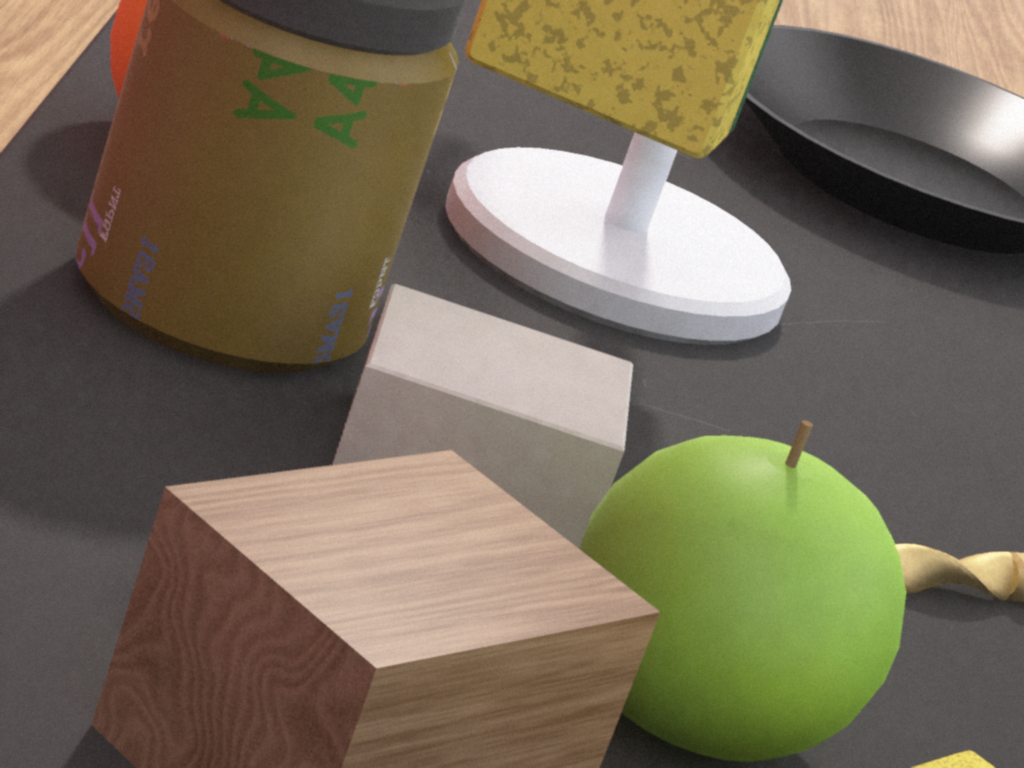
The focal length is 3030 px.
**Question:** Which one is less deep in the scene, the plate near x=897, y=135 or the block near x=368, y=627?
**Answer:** the block

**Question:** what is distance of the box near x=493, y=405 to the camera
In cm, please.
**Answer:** 70.6 cm

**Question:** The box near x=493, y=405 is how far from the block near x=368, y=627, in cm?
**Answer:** 16.8 cm

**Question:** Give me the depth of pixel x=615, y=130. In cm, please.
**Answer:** 102.7 cm

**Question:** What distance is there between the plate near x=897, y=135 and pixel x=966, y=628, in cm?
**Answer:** 38.9 cm

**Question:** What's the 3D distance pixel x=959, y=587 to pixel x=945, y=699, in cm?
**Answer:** 6.6 cm

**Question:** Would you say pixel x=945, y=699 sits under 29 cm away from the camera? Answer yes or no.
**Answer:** no

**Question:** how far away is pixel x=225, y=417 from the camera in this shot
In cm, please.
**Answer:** 73.0 cm

